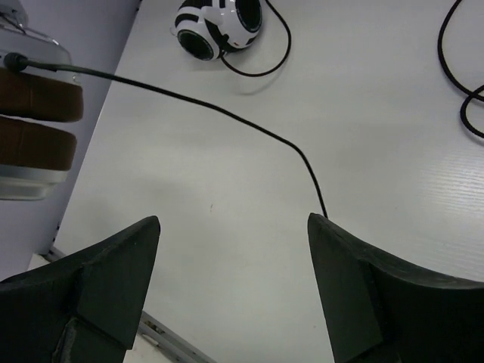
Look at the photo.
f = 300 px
Along where the gripper points, the separation between its tips and the ear cup at column 35, row 97 is 0.06 m.
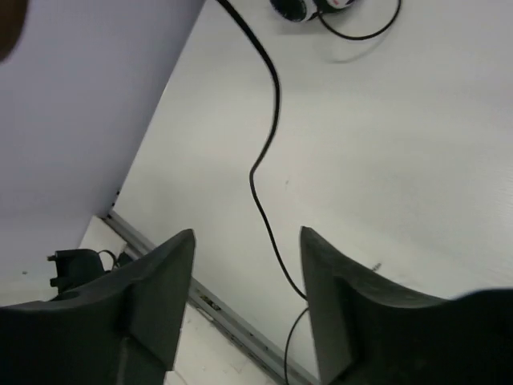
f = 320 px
Along where the gripper points, the separation between its tips and the ear cup at column 298, row 11 is 0.42 m.
